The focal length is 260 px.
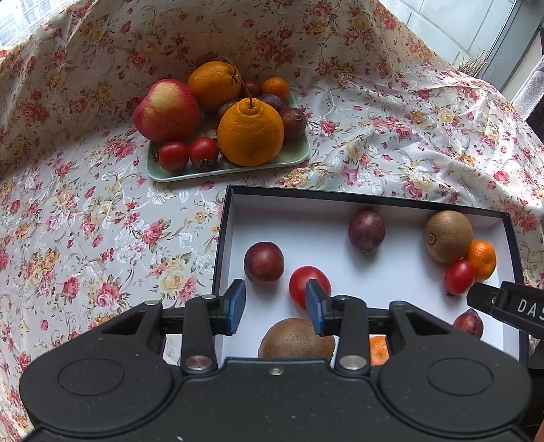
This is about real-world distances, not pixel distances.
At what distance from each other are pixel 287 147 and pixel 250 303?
17.7 cm

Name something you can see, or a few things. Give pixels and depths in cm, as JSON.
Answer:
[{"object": "floral cloth", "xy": [81, 223], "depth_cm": 24.5}, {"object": "green tray", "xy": [292, 155], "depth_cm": 28.6}, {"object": "apple", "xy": [166, 110], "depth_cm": 23.5}, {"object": "passion fruit", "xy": [367, 231], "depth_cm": 21.7}, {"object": "white floor", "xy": [320, 223], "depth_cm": 24.7}, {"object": "dark plum", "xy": [264, 261], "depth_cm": 20.5}]

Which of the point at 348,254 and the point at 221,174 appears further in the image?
the point at 221,174

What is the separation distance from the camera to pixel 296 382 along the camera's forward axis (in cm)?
5.3

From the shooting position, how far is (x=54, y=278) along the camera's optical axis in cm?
21.4

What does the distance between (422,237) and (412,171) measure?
0.080m

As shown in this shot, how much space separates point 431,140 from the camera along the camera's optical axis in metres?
0.313

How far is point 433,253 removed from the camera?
22.0 cm

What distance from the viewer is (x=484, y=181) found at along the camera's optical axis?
10.12 inches

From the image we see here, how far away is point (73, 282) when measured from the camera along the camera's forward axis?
0.214m

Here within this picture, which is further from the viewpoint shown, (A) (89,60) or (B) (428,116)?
(B) (428,116)

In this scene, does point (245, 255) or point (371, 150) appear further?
point (371, 150)

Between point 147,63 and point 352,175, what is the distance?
0.953 ft

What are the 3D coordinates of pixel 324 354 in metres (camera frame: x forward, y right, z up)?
(0.163, 0.036, -0.092)

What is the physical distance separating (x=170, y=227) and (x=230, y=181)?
0.257 ft

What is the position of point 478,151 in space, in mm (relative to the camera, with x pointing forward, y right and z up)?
(302, 317, 108)

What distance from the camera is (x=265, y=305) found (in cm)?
21.6

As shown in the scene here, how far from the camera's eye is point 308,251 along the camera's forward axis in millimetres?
237
